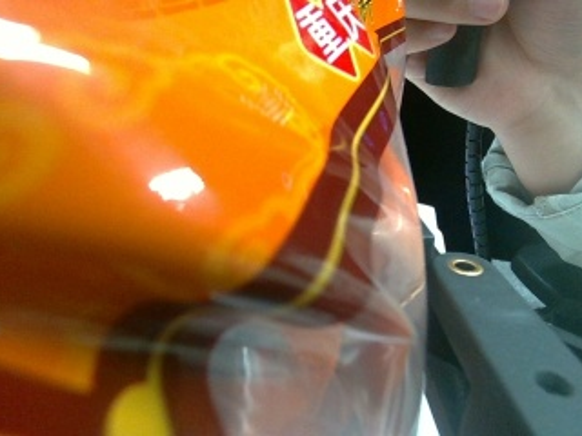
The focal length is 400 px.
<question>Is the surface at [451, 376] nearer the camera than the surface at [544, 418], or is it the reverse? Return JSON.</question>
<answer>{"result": "surface at [544, 418]"}</answer>
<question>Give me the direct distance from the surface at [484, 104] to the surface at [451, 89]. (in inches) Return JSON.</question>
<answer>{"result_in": 0.9}</answer>
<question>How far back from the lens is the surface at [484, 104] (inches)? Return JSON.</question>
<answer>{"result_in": 8.8}</answer>
